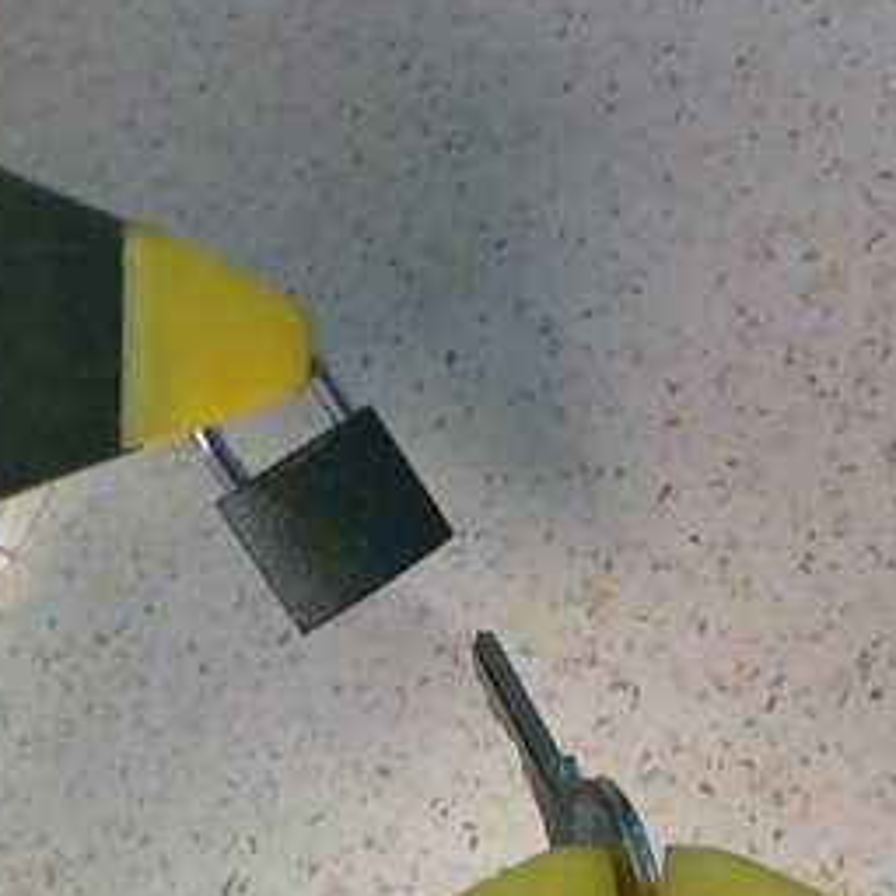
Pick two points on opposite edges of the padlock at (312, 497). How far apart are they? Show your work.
Real size ~ 3.2 cm
Edge pixels: (240, 545), (398, 442)
Apparent size = sqrt((398 - 240)**2 + (545 - 442)**2) = 189 px
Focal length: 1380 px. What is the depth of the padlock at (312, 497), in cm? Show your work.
Depth = focal length * real size / apparent size = 1380 * 3.2 / 189 = 23.4 cm
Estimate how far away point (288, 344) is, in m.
0.231
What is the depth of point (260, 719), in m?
0.305
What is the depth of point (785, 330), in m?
0.263
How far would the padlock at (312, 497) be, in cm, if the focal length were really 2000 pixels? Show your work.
Depth = focal length * real size / apparent size = 2000 * 3.2 / 189 = 33.9 cm
